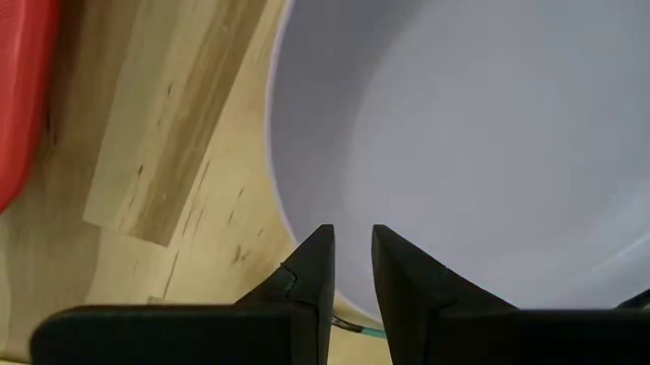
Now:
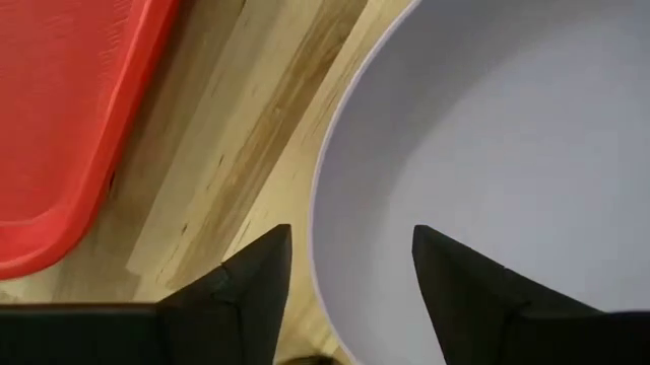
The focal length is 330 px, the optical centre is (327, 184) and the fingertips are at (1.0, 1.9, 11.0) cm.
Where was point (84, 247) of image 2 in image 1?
[32, 198]
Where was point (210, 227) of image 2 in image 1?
[168, 167]
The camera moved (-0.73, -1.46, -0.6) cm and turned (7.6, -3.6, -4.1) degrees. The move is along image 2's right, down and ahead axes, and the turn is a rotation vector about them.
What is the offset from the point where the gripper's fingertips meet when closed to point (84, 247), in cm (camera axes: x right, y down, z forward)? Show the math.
In image 1: (32, 198)
Lens distortion: small
Corrected for the turn = (32, 198) rotated by (-7.6, 3.6, 4.1) degrees = (63, 221)
Shift in y = 221 - 247 = -26 px
Pixels from centre = 221 - 184 = 37 px
Depth = (focal length · move down - pixels from centre · move ahead) / shift = (330 · (-1.46) - 37 · (-0.6)) / (-26) = (-481.8 - (-22.2)) / (-26) = -459.6 / (-26) = 17.7 cm
Right of the camera ≈ -13.2 cm
Down from the camera ≈ 3.4 cm
From the fingertips = (right, down, depth) - fingertips = (-13.2, 3.4, 17.7) - (1.0, 1.9, 11.0) = (-14.2, 1.5, 6.7) cm
Would closing now pinch that exact spot? no
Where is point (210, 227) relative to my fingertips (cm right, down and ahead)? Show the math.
In image 1: (168, 167)
Lens distortion: small
Corrected for the turn = (168, 167) rotated by (-7.6, 3.6, 4.1) degrees = (193, 200)
Shift in y = 200 - 227 = -27 px
Pixels from centre = 200 - 184 = 16 px
Depth = (focal length · move down - pixels from centre · move ahead) / shift = (330 · (-1.46) - 16 · (-0.6)) / (-27) = (-481.8 - (-9.6)) / (-27) = -472.2 / (-27) = 17.5 cm
Right of the camera = (x - centre x) · depth / focal length = (210 - 327) · 17.5 / 330 = -6.2 cm
Down from the camera = (y - centre y) · depth / focal length = (227 - 184) · 17.5 / 330 = 2.3 cm
From the fingertips = (right, down, depth) - fingertips = (-6.2, 2.3, 17.5) - (1.0, 1.9, 11.0) = (-7.2, 0.4, 6.5) cm
Would closing now pinch that exact spot? no
